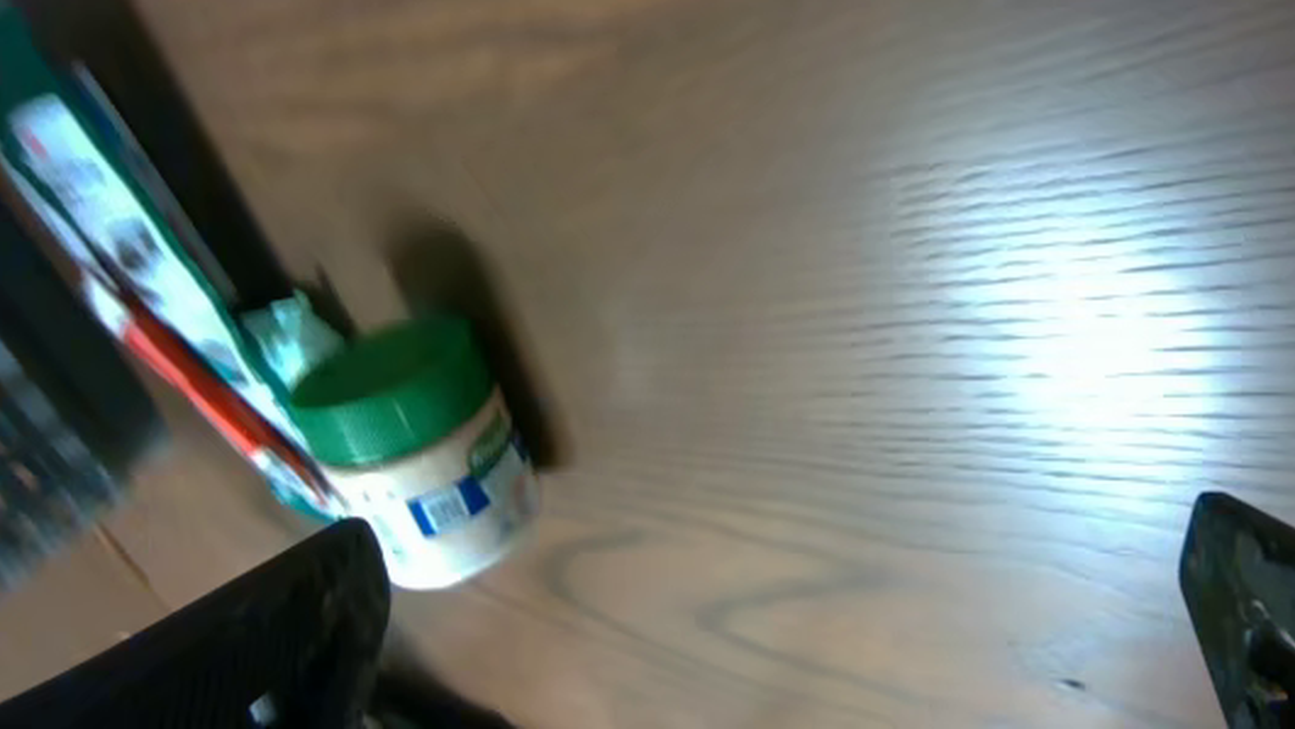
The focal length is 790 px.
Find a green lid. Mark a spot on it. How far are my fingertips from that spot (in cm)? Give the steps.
Where the fingertips would meet: at (764, 577), depth ≈ 9.5 cm
Green lid: at (386, 398), depth ≈ 25.9 cm
Forward = object depth - fingertip depth = 25.9 - 9.5 = 16.4 cm
Right of the fingertips ≈ -12.4 cm
Down from the fingertips ≈ 0.2 cm
Distance = √(forward² + right² + down²) = √(16.4² + (-12.4)² + 0.2²) = 20.6 cm
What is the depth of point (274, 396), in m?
0.36
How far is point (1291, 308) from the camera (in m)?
0.16
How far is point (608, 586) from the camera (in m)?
0.35
